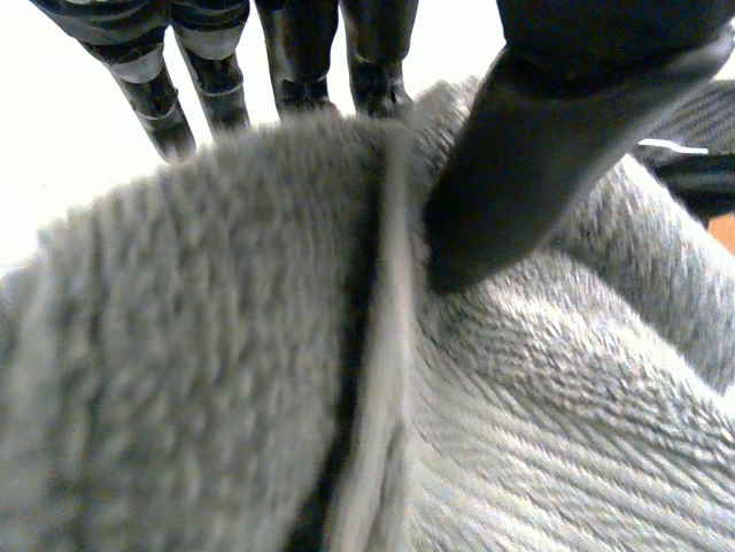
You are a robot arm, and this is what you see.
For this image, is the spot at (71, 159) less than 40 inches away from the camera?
yes
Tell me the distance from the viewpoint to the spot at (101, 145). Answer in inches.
22.1
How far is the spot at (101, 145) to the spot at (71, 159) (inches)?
1.5
